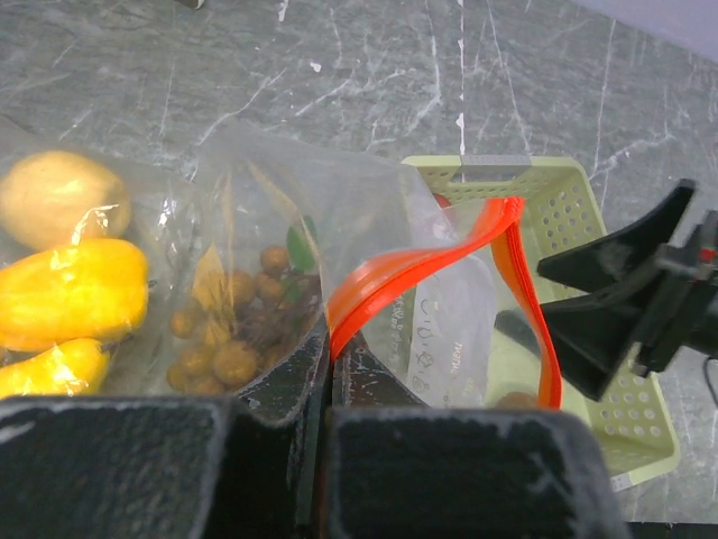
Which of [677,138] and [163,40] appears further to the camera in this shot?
[677,138]

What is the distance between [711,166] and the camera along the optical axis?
653 mm

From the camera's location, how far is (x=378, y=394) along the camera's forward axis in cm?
8.1

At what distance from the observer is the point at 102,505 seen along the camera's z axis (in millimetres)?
29

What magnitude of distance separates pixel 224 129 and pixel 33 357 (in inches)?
9.95

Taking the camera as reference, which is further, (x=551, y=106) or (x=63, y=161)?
(x=551, y=106)

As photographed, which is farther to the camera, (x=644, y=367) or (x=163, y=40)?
(x=163, y=40)

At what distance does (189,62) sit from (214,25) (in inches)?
2.21

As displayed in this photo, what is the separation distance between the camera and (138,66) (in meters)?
0.41

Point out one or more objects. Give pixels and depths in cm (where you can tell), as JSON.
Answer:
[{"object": "clear zip-top bag", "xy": [449, 326]}, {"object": "red zipper", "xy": [415, 270], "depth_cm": 12.5}]

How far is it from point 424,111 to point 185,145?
264 millimetres

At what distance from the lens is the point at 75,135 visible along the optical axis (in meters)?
0.37

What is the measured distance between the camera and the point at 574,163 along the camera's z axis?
43.3 centimetres

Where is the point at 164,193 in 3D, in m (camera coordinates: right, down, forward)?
(-0.168, -0.068, 0.379)

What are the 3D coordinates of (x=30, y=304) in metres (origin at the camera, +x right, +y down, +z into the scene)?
(-0.192, 0.019, 0.255)

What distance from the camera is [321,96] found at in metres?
0.46

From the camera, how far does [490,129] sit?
1.729 ft

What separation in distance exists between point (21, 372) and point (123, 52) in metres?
0.31
